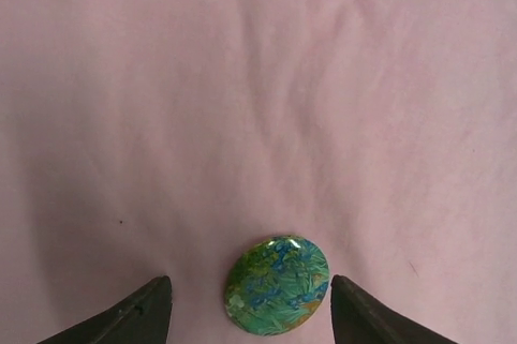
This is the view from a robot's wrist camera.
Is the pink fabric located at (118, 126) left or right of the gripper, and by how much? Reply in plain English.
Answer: Just about 40 mm to the left.
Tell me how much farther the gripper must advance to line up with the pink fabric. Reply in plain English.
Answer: Around 26 mm to go.
